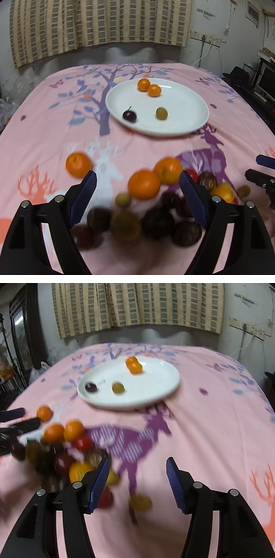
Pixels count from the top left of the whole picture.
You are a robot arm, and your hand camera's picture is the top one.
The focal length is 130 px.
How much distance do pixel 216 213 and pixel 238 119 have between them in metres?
0.393

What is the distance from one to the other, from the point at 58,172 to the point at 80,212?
156mm

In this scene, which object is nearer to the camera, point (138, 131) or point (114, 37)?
point (138, 131)

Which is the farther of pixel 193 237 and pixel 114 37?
pixel 114 37

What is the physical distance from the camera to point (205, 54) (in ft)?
2.930

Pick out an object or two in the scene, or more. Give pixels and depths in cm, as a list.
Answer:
- pink tabletop (40, 131): 25.1 cm
- white plate (184, 106): 33.8 cm
- dark cherry (129, 115): 26.0 cm
- small greenish fruit (161, 113): 27.6 cm

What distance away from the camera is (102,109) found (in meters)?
0.322

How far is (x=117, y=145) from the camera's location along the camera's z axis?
0.779 feet

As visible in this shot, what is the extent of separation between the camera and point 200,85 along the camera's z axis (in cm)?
45.3

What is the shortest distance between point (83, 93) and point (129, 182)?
328mm

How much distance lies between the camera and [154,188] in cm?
15.6

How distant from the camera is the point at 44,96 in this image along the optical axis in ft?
1.178

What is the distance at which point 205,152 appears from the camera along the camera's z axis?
8.92 inches

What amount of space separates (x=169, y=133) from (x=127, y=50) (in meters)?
0.929

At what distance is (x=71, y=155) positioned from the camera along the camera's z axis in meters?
0.184

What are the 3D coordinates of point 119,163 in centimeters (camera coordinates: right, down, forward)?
(-3.0, 4.2, 21.3)

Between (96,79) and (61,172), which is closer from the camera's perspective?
(61,172)

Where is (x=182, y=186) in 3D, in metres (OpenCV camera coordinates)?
(0.038, 0.042, 0.102)
